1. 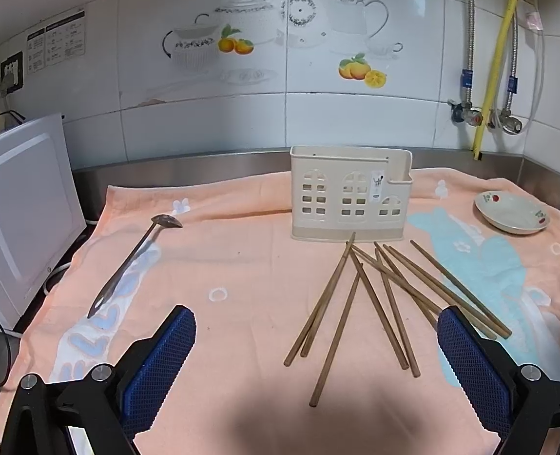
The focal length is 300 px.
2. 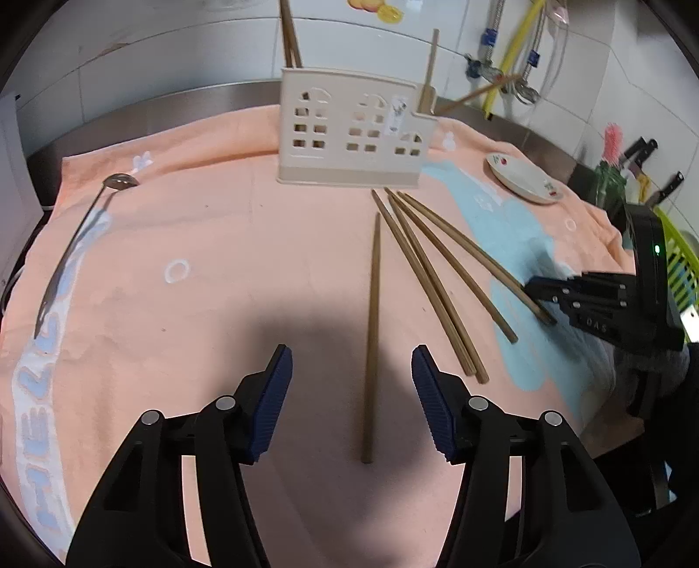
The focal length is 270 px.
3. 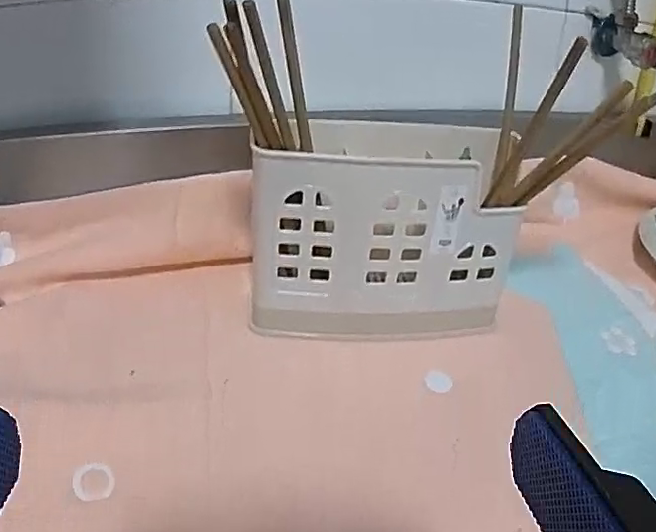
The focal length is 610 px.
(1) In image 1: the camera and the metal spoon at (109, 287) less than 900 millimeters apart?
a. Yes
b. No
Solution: a
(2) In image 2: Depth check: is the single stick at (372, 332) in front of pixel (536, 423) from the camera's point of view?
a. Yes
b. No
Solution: b
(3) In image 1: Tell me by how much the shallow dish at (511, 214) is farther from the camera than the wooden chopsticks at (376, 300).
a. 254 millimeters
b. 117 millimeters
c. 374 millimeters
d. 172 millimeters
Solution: d
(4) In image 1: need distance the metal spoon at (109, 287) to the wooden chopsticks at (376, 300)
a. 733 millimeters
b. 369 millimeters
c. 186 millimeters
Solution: b
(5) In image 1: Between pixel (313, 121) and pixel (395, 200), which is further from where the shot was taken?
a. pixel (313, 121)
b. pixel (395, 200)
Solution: a
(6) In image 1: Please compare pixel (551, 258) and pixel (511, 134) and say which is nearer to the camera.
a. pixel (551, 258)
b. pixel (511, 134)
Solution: a
